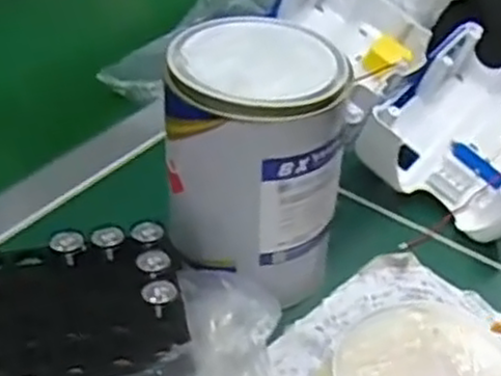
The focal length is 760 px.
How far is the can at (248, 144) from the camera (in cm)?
46.9
